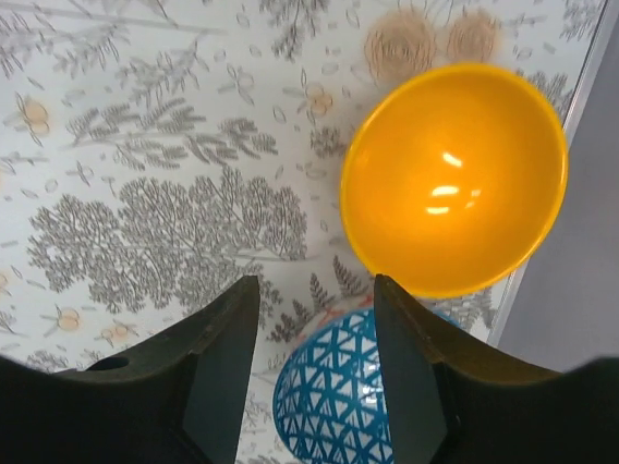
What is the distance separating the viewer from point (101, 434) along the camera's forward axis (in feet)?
0.165

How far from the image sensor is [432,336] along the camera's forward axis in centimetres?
9.0

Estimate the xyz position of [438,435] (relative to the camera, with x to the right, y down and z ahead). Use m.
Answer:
(0.020, 0.031, 0.066)

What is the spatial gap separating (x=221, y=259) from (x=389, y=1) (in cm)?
16.9

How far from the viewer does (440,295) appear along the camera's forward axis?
0.698ft

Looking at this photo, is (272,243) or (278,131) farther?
(272,243)

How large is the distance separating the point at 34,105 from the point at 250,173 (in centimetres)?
11.2

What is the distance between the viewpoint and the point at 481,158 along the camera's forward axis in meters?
0.226

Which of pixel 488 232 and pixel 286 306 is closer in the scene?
pixel 488 232

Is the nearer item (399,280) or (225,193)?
(399,280)

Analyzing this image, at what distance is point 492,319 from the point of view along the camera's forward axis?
297 millimetres

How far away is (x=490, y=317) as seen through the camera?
296 mm

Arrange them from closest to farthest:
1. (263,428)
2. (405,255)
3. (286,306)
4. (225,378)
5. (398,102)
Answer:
(225,378)
(398,102)
(405,255)
(286,306)
(263,428)

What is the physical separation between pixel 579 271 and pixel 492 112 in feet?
0.441

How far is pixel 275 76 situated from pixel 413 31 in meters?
0.078

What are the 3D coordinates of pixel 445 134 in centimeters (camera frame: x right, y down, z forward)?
(7.2, -5.2, 22.5)

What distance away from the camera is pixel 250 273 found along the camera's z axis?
261 millimetres

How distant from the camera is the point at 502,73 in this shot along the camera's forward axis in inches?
7.11

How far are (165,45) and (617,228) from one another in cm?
27.3

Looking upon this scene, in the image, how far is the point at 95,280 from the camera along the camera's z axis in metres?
0.249

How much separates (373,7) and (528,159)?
11.1cm

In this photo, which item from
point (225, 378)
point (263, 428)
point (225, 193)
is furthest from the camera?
point (263, 428)

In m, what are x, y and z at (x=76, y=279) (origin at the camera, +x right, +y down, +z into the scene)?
(-0.134, 0.027, 0.248)
